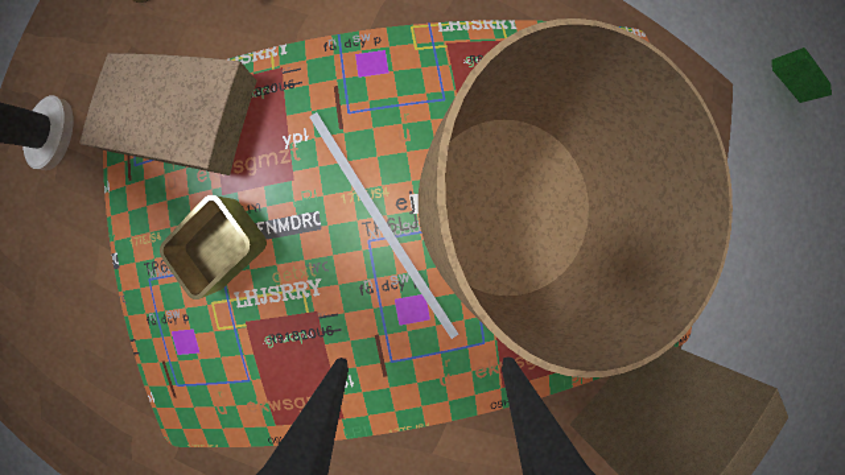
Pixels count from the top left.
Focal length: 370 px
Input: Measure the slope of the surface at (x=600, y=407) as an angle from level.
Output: About 90°
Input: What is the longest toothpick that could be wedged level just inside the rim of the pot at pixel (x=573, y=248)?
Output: About 18.6 centimeters
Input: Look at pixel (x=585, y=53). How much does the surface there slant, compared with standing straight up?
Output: About 0°
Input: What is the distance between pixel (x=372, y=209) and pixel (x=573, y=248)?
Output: About 19.6 centimeters
